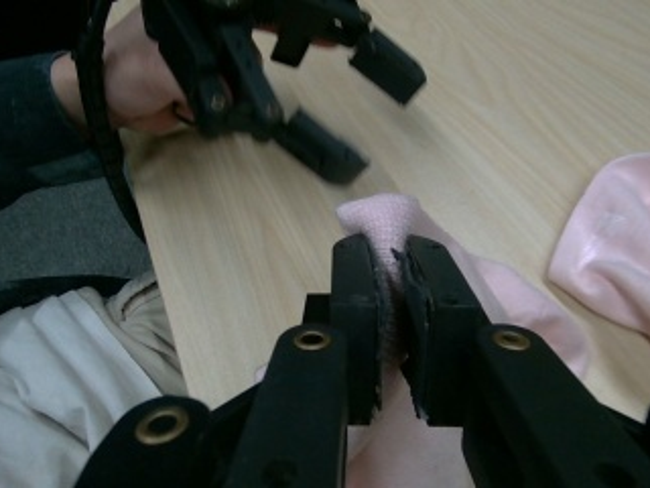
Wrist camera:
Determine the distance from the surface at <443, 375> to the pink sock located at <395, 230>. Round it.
The 3D distance between the surface at <443, 375> and the pink sock located at <395, 230> comes to 4 cm.
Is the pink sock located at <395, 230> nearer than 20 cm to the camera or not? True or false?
True
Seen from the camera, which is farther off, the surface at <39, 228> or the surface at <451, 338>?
Between the surface at <39, 228> and the surface at <451, 338>, the more distant from the lens is the surface at <39, 228>.
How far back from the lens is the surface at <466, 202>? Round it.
The surface at <466, 202> appears at a camera distance of 25 cm.
